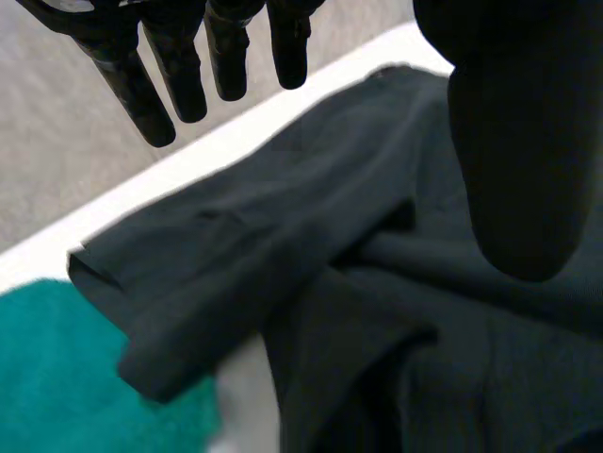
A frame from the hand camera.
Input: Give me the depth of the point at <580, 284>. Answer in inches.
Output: 8.1in, roughly.
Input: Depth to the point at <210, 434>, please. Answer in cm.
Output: 21.0cm or so.
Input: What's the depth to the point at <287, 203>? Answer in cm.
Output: Its depth is about 32.0cm.
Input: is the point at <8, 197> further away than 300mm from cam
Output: yes
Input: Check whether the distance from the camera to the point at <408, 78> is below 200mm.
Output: no
